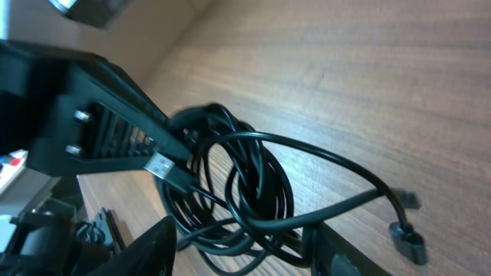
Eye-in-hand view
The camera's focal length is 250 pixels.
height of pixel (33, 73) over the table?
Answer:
27.6 centimetres
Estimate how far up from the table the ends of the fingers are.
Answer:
20.3 centimetres
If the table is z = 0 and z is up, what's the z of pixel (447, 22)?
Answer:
0.0 centimetres
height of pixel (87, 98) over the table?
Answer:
25.3 centimetres
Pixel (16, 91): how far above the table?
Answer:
27.6 centimetres
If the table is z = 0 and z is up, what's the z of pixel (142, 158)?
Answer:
21.1 centimetres
